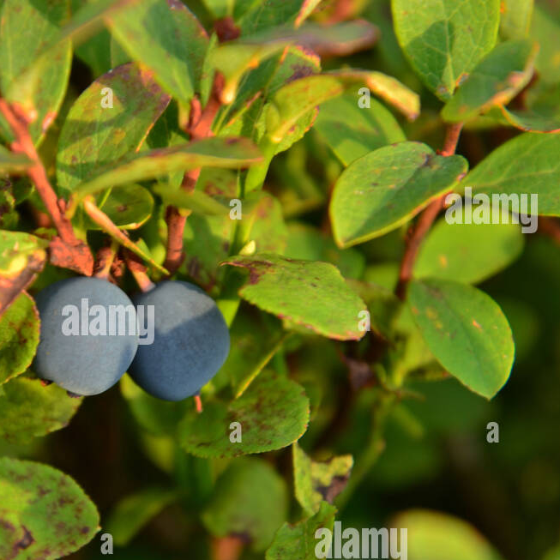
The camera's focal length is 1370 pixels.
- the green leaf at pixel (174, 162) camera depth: 9.0 centimetres
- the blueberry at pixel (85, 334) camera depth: 9.9 centimetres
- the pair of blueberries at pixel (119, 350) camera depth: 10.0 centimetres
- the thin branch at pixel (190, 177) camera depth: 10.2 centimetres
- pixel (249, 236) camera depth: 11.2 centimetres
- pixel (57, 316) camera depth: 10.0 centimetres
